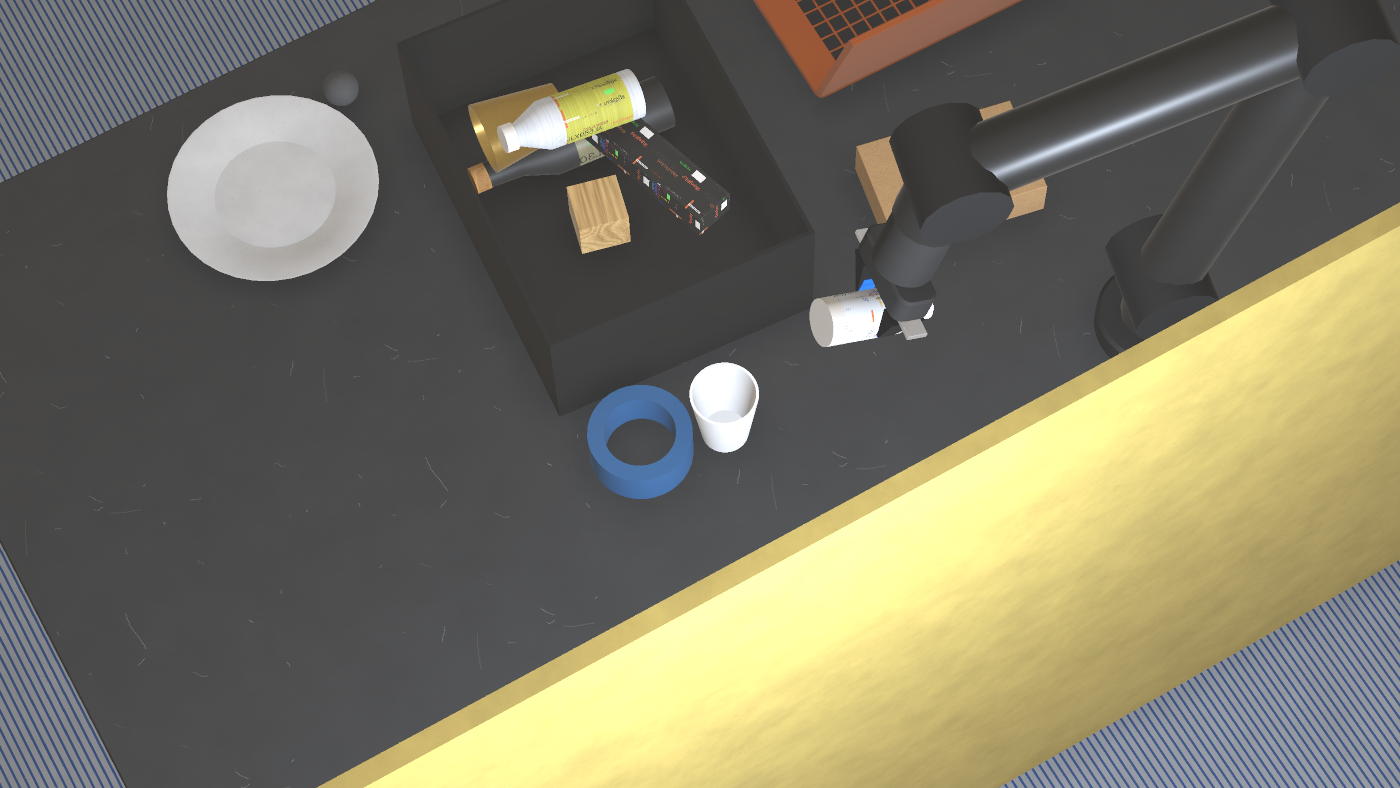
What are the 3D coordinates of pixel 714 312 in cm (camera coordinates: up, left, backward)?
(8.5, -1.5, -317.2)

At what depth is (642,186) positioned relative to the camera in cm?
326.2

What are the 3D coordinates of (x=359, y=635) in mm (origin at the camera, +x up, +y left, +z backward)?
(-249, 351, -3119)

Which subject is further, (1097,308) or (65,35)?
(65,35)

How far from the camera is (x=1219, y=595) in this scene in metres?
3.527

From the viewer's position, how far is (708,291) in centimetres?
312.2

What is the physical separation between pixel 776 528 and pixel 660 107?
49.5 cm

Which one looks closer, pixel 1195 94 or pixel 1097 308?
pixel 1195 94

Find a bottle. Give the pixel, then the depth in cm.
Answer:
[576,113], 319.6 cm

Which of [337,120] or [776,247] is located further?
[337,120]

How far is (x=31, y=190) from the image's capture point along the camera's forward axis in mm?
3349

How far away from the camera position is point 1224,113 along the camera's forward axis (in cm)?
336.3

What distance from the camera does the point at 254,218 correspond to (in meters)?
3.325

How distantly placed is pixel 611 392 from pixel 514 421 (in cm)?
10.8

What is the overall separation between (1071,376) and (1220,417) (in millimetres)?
295

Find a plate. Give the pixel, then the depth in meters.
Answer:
[272, 188], 3.340 meters

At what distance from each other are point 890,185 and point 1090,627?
0.539 m

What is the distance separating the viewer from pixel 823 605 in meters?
2.797

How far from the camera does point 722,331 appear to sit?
3.221m
